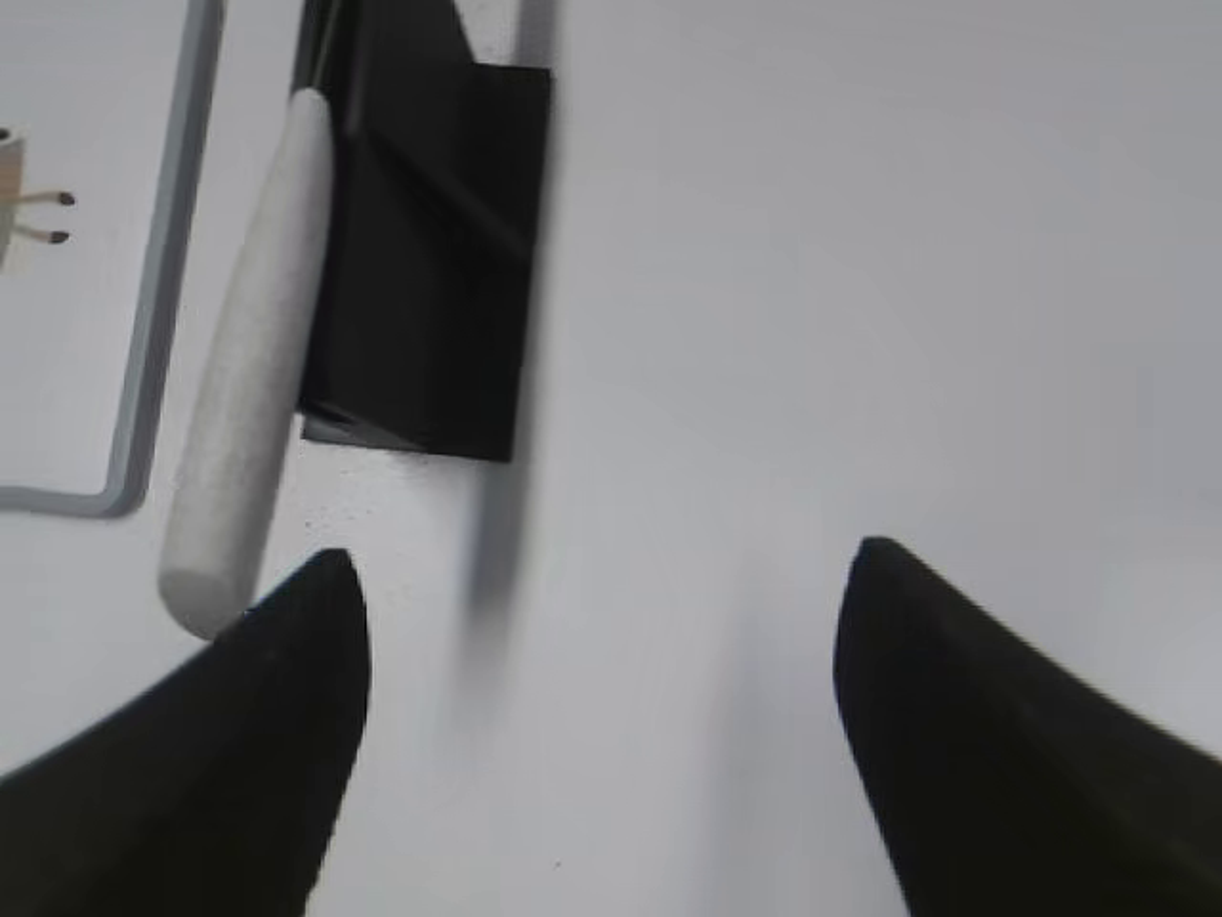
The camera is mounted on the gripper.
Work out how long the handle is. about 12.9 cm
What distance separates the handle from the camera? about 19.7 cm
